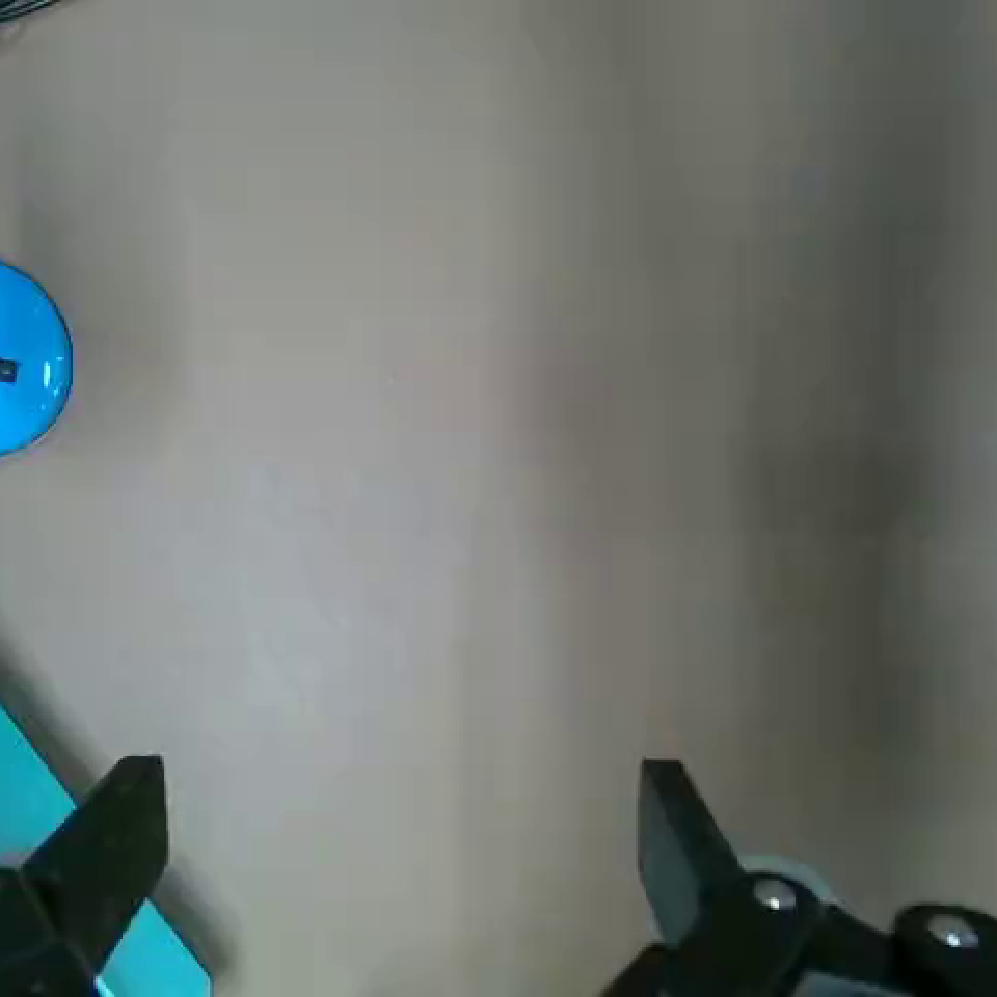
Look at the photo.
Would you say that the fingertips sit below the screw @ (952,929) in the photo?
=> no
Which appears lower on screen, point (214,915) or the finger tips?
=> point (214,915)
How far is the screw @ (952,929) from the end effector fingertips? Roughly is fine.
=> approx. 93 mm
